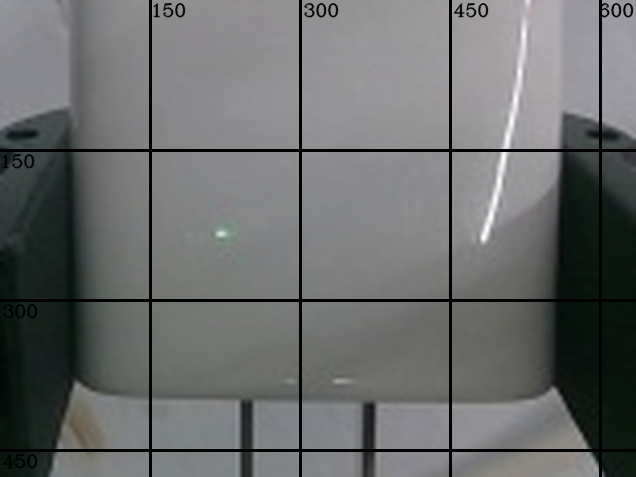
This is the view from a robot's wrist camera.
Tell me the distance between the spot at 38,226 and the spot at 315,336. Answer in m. Looks like 0.031 m.
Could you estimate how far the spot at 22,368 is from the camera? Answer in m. Somewhere near 0.078 m.
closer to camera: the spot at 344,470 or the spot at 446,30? Should be the spot at 446,30.
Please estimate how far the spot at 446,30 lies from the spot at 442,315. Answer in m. 0.030 m
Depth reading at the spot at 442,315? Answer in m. It's 0.096 m away.
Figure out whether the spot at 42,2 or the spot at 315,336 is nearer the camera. The spot at 315,336 sits closer.
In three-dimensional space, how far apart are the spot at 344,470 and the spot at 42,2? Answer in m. I get 0.133 m.
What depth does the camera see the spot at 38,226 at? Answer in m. 0.083 m, roughly.
